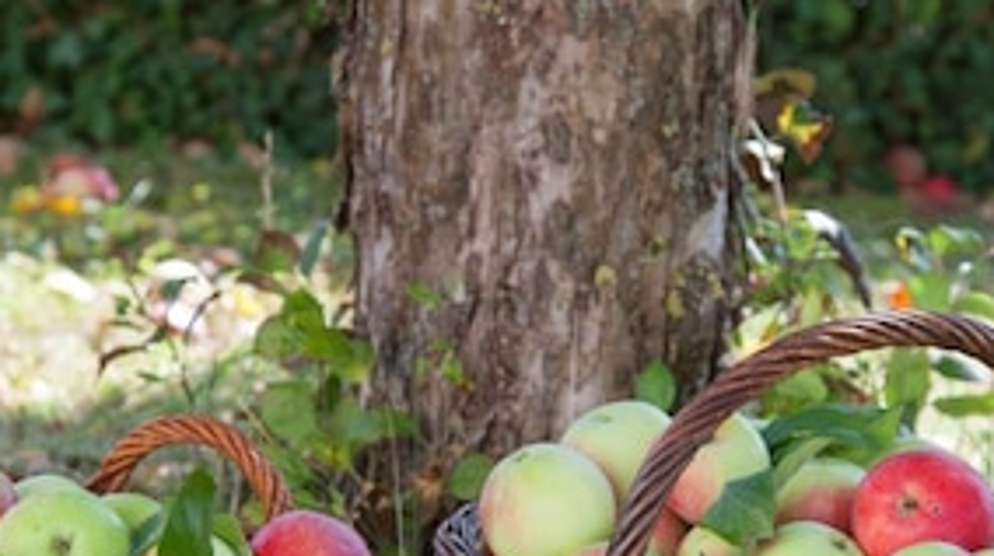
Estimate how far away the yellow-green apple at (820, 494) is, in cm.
263.3
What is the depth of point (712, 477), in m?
2.600
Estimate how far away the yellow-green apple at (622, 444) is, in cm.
268.2
